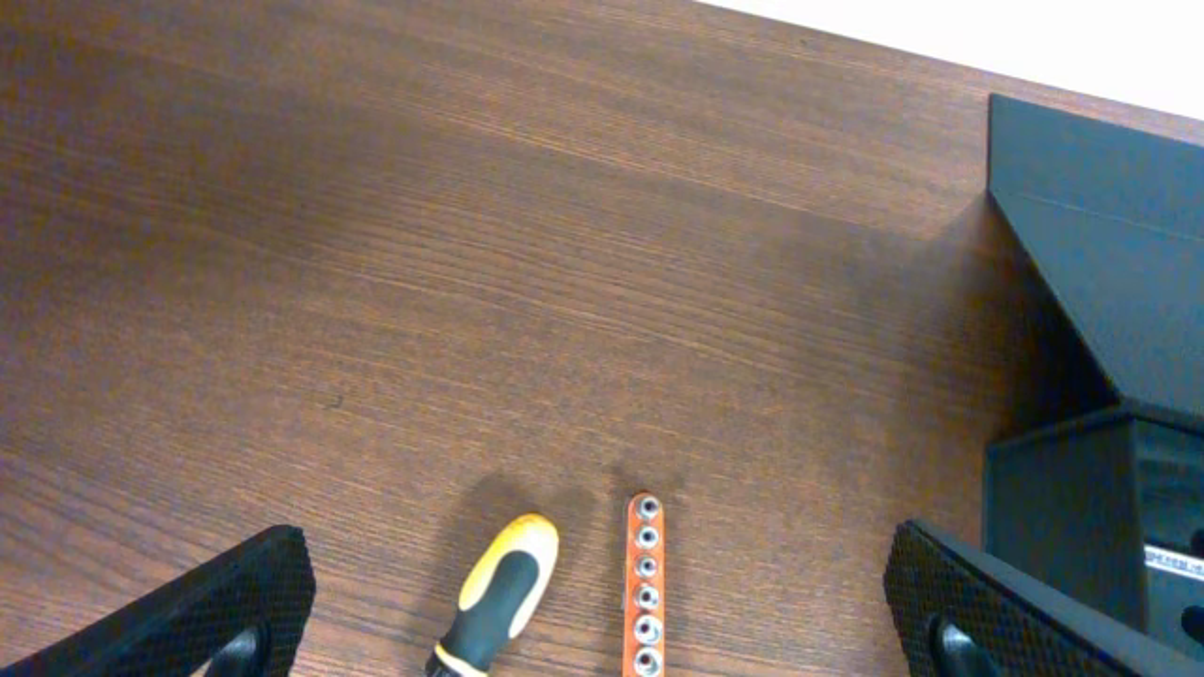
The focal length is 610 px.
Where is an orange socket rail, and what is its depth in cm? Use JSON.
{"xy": [646, 510], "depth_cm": 27.3}
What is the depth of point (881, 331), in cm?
33.6
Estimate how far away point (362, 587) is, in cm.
26.7
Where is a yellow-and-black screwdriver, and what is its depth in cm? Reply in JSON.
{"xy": [503, 589], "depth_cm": 24.6}
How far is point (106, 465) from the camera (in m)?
0.28
